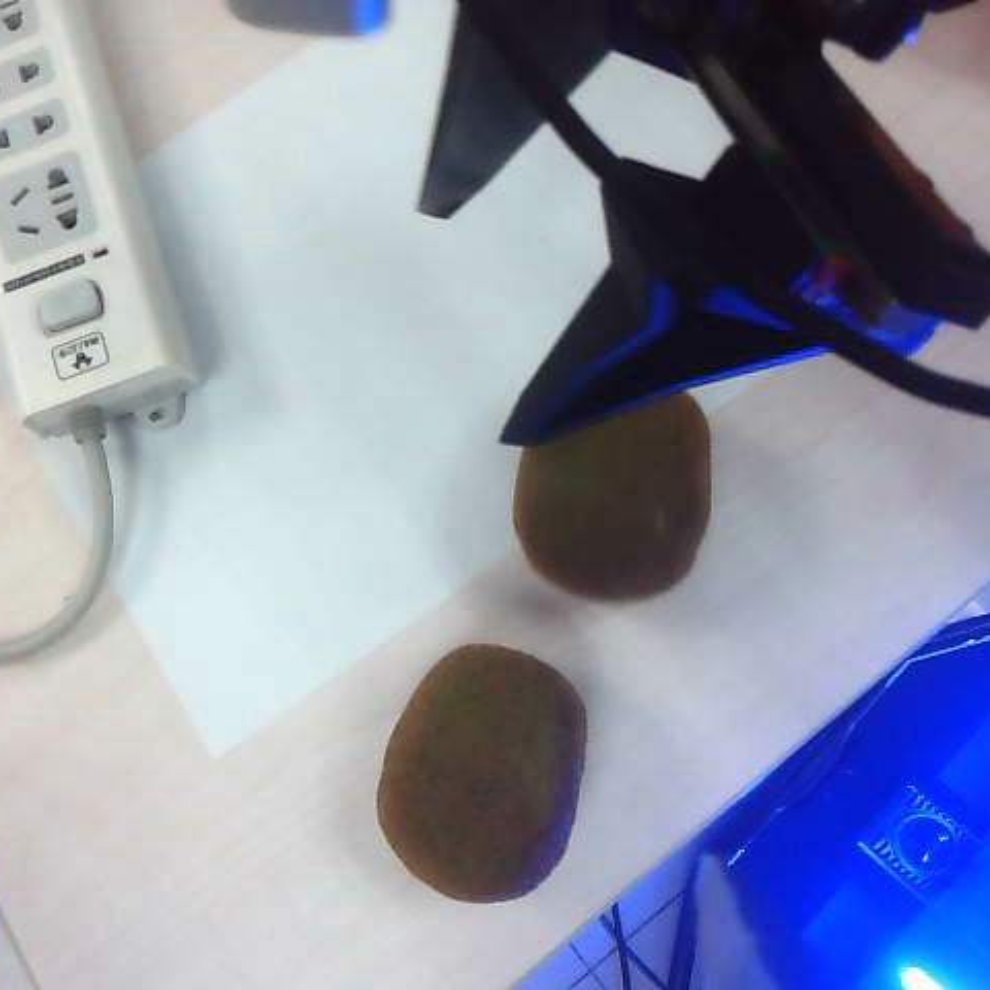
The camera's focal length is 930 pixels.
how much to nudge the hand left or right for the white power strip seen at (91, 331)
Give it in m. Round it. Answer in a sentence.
The lateral move that lines the hand up with the white power strip seen at (91, 331) is 0.10 metres to the left.
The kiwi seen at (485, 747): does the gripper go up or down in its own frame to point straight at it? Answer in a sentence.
In the gripper's frame, the vertical direction toward the kiwi seen at (485, 747) is down.
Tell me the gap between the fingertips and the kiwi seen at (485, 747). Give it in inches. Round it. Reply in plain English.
Straight-line range from the fingertips to the kiwi seen at (485, 747): 7 inches.
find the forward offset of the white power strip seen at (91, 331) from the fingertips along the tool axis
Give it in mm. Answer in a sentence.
Along where the gripper points, the separation between its tips and the white power strip seen at (91, 331) is 236 millimetres.
